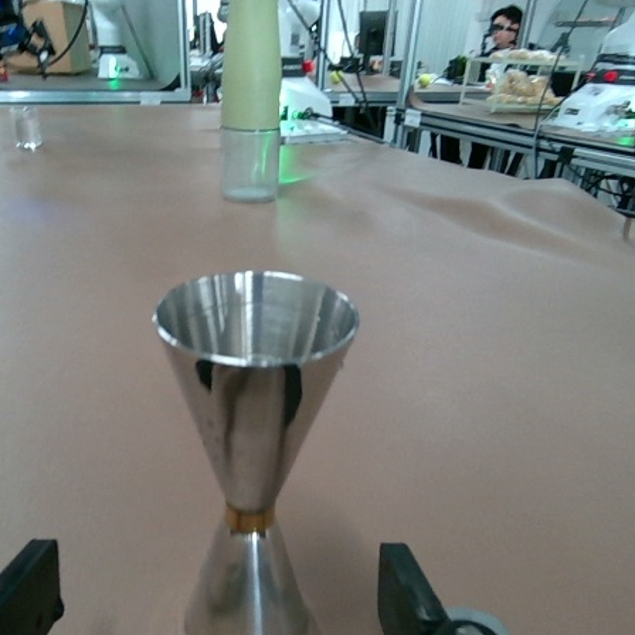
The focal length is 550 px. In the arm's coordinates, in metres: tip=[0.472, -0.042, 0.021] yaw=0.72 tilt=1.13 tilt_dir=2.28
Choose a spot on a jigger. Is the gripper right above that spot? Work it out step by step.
Jigger: pixel (254, 424)
Spot straight below the gripper: (221, 552)
Error right in the image ≈ 0.010 m
Error up in the image ≈ -0.006 m, after correcting for the viewing angle (in raw pixels, the point is above the landing spot)
Image right, in the arm's axes = (cos(yaw), sin(yaw)) = (cos(0.72), sin(0.72)) = (0.752, 0.659)
Image up, in the arm's axes = (-sin(yaw), cos(yaw)) = (-0.659, 0.752)
Move = error right × image right + error up × image up = 0.010 × (0.752, 0.659) + (-0.006) × (-0.659, 0.752) = (0.011, 0.002) m
Goal = tip + move = (0.472, -0.042) + (0.011, 0.002) = (0.483, -0.040) m
Length of the move = √(0.011² + 0.002²) = 0.011 m
Lined up (within 0.02 m)? 0.011 < 0.02, so yes
